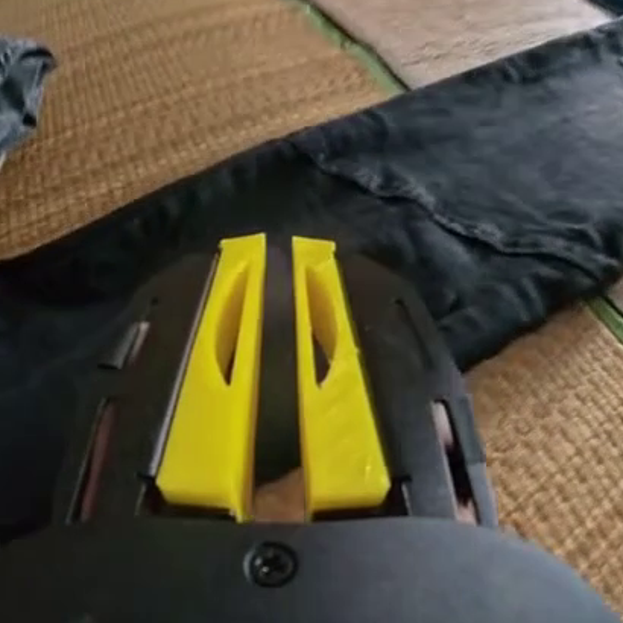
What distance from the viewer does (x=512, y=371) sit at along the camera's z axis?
14.82 inches

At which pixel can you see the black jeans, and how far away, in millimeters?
[401,193], 450 millimeters

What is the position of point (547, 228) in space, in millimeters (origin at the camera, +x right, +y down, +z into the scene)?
(272, -85, 444)

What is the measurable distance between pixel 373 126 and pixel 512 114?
24.3 centimetres

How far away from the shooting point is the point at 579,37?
69.4 cm

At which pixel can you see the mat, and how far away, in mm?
[189, 26], 609 mm

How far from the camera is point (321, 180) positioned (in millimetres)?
445

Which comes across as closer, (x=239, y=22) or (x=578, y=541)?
(x=578, y=541)

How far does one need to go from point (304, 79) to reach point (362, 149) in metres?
0.173

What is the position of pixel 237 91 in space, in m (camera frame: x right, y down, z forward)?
(-0.099, -0.295, 0.524)

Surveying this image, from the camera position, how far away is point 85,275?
0.372 meters

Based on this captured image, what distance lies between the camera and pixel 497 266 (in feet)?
1.362

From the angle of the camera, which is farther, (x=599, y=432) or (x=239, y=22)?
(x=239, y=22)

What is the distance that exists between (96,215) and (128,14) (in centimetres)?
51.3

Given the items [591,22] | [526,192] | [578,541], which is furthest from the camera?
[591,22]

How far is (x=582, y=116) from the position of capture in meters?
0.573

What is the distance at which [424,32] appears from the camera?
0.667 meters

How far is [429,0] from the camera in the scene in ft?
2.469

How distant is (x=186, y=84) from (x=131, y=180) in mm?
193
